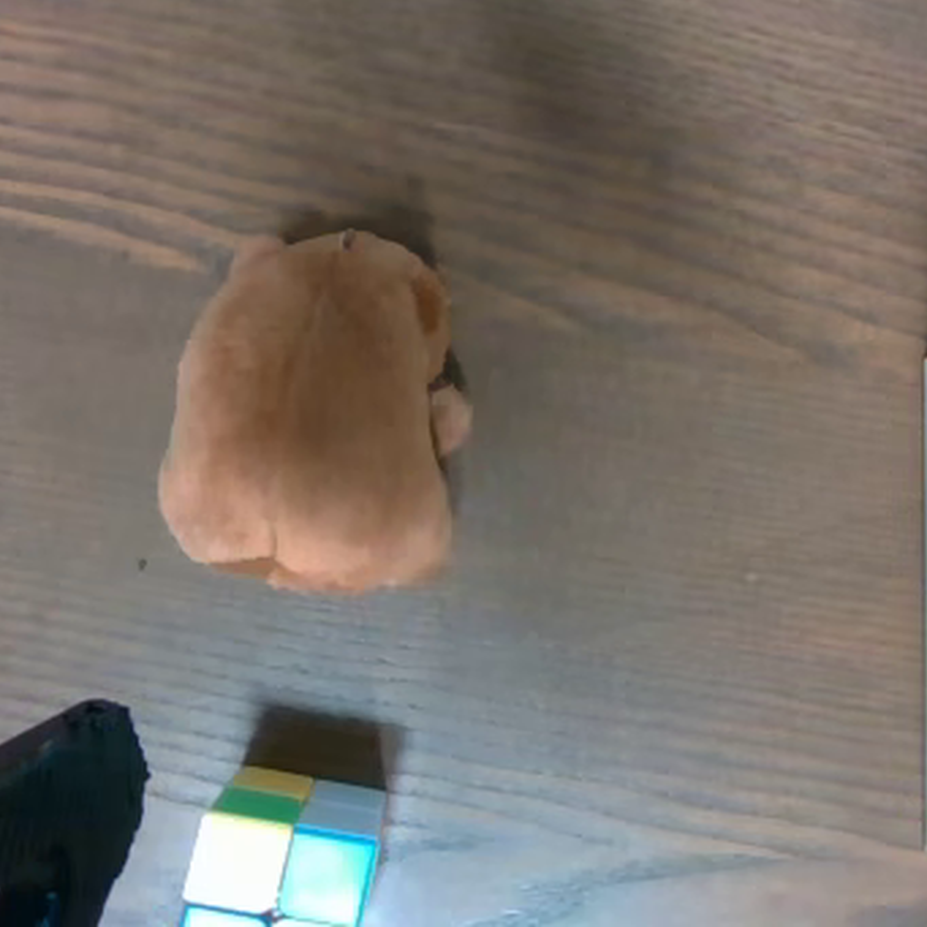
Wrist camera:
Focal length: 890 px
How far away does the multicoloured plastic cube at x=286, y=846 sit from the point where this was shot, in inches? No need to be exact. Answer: 10
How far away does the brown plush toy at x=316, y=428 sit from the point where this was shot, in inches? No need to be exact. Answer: 9
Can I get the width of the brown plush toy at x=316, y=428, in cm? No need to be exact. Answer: 9
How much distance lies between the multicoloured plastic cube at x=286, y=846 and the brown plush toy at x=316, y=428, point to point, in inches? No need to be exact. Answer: 5
